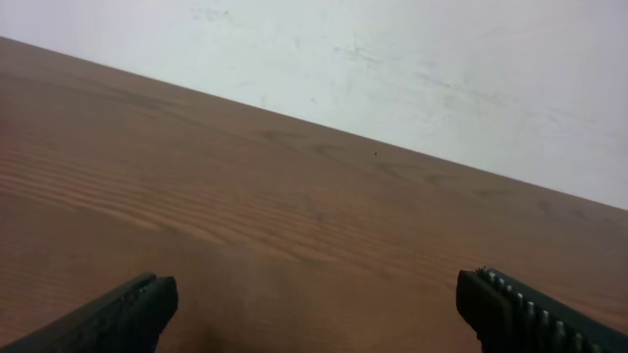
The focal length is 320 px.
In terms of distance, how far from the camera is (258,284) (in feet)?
0.932

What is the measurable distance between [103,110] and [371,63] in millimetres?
424

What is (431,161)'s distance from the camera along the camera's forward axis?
2.048 ft

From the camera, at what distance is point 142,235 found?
0.292 metres

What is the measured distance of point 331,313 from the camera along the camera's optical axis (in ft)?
0.922

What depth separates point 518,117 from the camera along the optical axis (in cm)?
60.1

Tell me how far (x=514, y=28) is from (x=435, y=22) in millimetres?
134

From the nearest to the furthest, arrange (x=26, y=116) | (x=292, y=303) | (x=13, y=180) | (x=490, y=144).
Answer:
(x=292, y=303), (x=13, y=180), (x=26, y=116), (x=490, y=144)

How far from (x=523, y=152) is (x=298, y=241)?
1.774ft

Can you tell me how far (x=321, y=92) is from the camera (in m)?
0.583

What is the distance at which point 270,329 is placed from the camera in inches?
9.94

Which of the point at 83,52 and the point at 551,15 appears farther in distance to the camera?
the point at 83,52

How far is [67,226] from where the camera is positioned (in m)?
0.278

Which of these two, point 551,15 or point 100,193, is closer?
point 100,193

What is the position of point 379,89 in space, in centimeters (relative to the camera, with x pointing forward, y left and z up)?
(57.8, -11.2, 15.9)

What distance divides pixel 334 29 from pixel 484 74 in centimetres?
27.7

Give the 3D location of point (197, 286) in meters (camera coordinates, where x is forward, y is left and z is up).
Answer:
(0.266, 0.100, -0.092)

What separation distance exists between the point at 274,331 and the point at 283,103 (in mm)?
431

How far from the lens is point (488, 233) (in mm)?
462

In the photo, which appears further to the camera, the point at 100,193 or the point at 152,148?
the point at 152,148

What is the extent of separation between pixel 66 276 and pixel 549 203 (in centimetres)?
74.8

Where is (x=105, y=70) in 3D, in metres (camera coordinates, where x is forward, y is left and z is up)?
(0.549, 0.369, 0.187)

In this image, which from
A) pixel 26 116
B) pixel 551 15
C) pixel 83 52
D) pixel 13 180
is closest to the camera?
pixel 13 180
